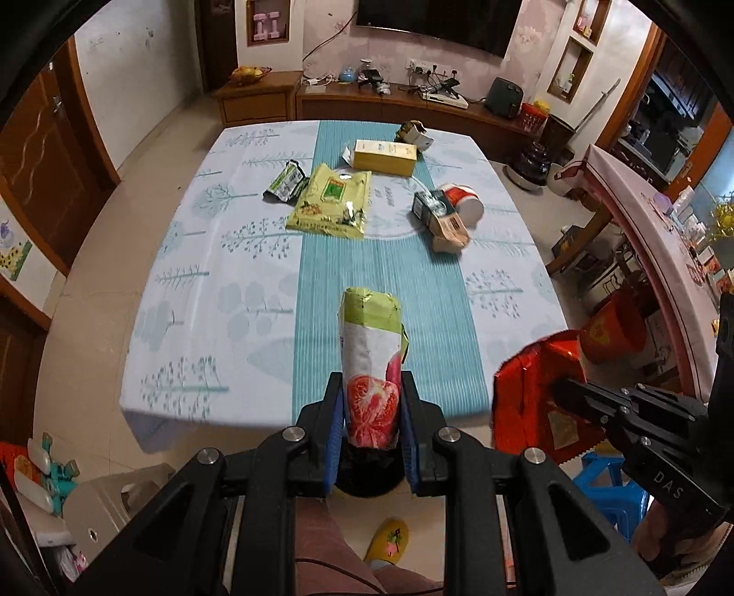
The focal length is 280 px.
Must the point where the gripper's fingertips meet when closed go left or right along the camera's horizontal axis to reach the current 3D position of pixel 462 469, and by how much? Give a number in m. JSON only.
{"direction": "right", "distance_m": 0.026}

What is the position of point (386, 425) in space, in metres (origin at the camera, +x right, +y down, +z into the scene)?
(0.008, 0.043, 0.100)

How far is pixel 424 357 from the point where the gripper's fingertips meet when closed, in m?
0.203

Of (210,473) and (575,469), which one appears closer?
(210,473)

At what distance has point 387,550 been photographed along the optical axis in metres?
0.622

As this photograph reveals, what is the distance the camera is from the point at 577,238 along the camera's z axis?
3.521 ft

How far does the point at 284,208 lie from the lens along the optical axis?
40.9 centimetres

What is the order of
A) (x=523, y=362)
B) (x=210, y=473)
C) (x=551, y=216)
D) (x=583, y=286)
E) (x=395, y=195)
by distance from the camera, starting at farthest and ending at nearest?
1. (x=551, y=216)
2. (x=583, y=286)
3. (x=395, y=195)
4. (x=523, y=362)
5. (x=210, y=473)

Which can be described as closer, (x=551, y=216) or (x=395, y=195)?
(x=395, y=195)

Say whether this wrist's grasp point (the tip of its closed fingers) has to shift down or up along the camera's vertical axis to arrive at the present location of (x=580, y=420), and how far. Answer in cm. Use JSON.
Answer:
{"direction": "down", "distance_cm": 2.8}

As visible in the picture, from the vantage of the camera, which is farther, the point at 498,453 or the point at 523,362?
the point at 523,362

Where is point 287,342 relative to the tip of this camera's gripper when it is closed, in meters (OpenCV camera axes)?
(-0.089, 0.001, 0.180)

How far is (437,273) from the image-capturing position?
380mm

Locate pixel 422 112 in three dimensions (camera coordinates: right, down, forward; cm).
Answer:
(36.0, -125.9, 145.3)

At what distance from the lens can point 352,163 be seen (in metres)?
0.466

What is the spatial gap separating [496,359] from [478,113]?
1911 millimetres

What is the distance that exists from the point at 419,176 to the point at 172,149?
2.157 meters

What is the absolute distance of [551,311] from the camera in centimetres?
37.5

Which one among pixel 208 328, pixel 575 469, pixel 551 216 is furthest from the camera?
pixel 551 216

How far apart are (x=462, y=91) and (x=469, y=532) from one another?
241.5cm

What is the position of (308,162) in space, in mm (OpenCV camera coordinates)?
(-107, -278, 473)

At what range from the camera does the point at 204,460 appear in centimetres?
6.4

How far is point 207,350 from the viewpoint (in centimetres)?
29.3

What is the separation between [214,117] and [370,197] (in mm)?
2457

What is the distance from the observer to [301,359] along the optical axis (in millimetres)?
304

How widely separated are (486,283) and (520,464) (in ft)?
1.161

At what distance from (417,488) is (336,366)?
0.242 meters
